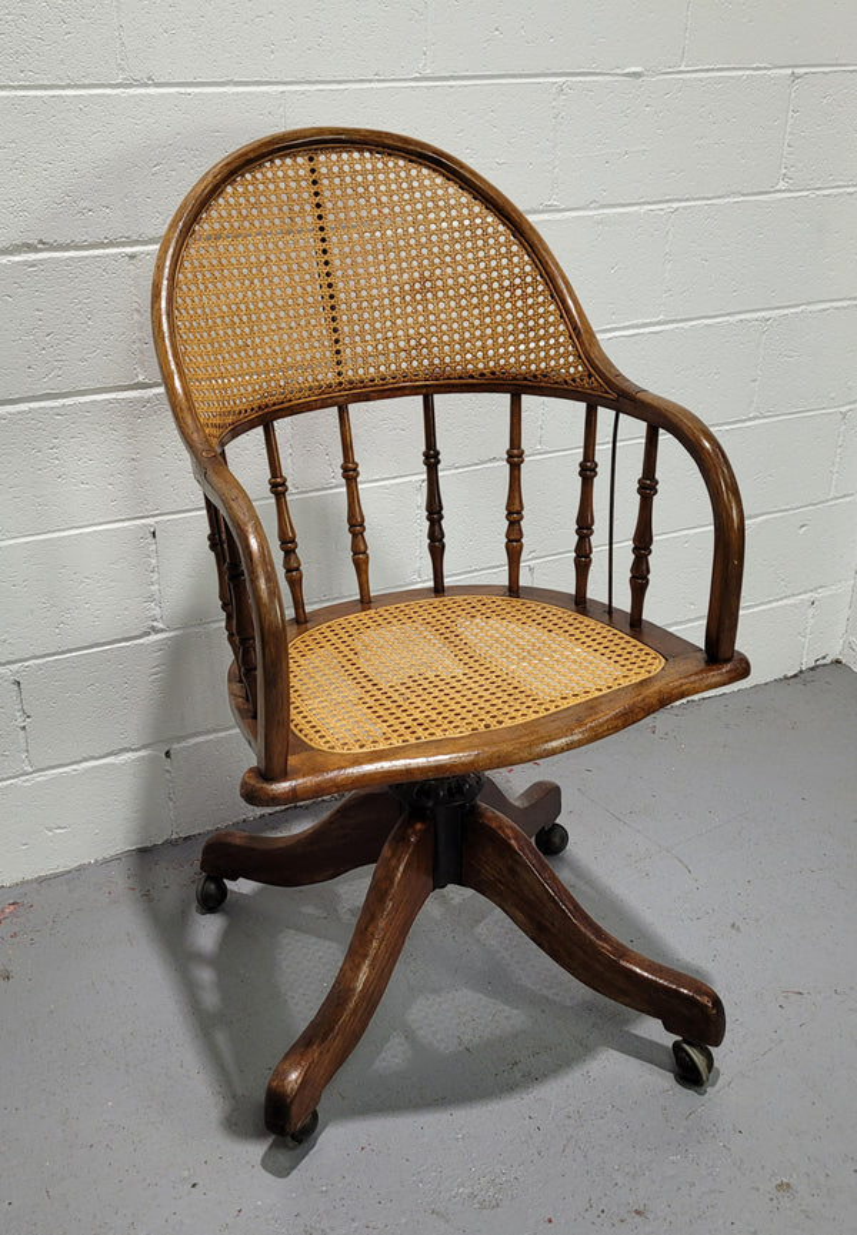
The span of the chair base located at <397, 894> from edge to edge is 0.52 m.
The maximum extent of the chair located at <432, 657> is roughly 1.01 m.
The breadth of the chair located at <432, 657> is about 0.52 m.
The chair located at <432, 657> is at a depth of 1.73 m.
